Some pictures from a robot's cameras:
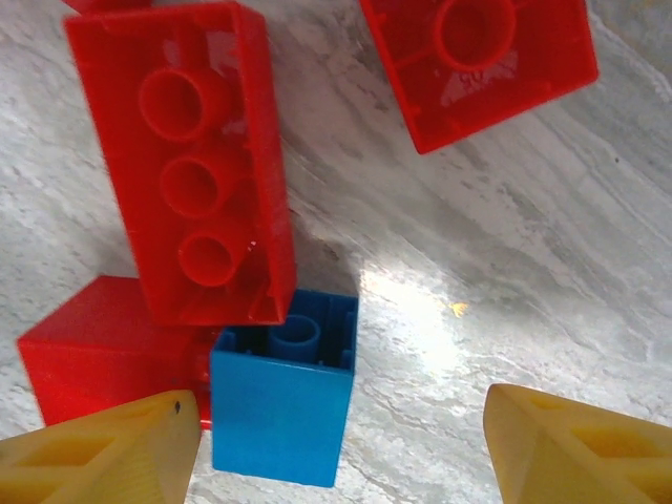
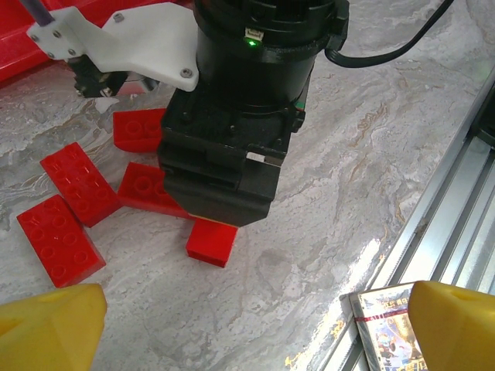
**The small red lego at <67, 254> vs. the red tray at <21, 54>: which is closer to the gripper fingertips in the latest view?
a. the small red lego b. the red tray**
a

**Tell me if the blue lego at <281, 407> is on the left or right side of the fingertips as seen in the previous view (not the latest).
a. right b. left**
b

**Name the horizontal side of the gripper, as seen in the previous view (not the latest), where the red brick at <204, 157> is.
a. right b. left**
b

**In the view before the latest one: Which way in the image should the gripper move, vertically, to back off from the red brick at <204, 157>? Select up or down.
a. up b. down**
b

